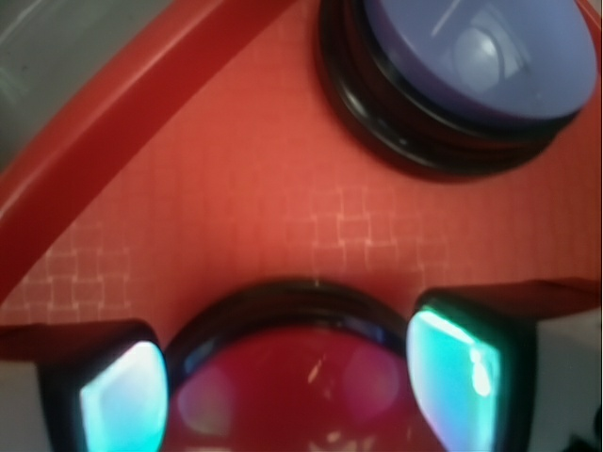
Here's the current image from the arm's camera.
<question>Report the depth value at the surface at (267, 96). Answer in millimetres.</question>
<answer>roughly 94 mm</answer>
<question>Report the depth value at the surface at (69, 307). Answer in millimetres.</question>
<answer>roughly 89 mm</answer>
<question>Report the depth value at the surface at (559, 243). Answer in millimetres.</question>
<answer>roughly 95 mm</answer>
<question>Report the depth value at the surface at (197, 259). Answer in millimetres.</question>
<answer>roughly 91 mm</answer>
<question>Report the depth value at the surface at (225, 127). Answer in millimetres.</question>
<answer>roughly 93 mm</answer>
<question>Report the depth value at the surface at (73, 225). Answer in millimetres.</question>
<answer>roughly 90 mm</answer>
